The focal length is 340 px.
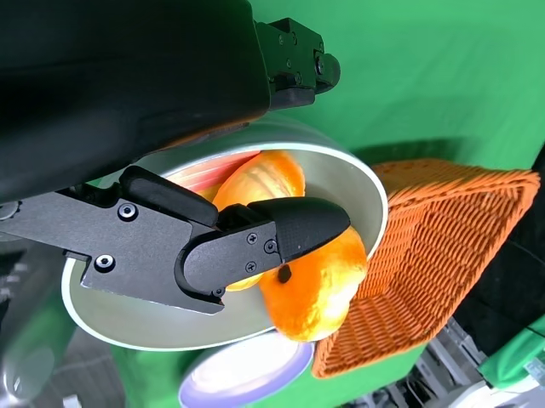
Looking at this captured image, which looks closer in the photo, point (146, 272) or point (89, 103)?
point (89, 103)

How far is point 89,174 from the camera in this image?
0.237 ft

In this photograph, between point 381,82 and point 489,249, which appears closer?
point 381,82

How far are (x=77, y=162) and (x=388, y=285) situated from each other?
18.74 inches

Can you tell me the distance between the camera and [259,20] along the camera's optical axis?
220 millimetres

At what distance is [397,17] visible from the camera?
0.25m

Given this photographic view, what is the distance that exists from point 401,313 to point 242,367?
0.806 ft

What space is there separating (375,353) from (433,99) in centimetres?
32.6

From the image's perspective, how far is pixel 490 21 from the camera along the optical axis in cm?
28.2

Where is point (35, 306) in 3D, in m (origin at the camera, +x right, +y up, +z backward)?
(-0.325, -0.136, -0.441)

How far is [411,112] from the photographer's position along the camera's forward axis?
0.32 meters

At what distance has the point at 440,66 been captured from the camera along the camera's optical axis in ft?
0.96

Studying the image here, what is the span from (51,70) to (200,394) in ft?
1.72

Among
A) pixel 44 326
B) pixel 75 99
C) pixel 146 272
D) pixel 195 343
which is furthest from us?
pixel 44 326

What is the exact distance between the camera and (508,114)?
36.3cm

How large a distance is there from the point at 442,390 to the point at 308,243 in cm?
143.8

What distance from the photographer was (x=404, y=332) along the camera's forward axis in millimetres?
466

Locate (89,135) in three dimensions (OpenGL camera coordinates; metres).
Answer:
(-0.038, 0.014, -0.067)

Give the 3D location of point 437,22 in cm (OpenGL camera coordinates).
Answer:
(12.7, 14.6, -26.5)

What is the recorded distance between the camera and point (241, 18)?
3.65 inches

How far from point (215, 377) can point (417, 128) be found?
0.43 meters

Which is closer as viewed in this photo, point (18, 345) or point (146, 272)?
point (146, 272)

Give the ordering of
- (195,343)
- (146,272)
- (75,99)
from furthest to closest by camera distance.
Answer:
1. (195,343)
2. (146,272)
3. (75,99)
